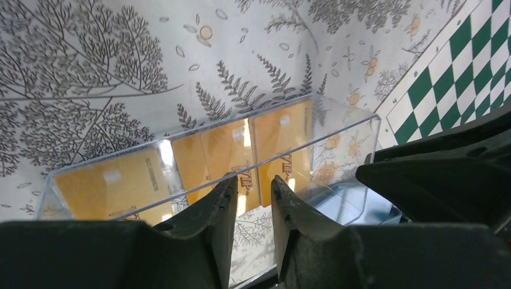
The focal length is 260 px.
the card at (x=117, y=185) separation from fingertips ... 3.3in
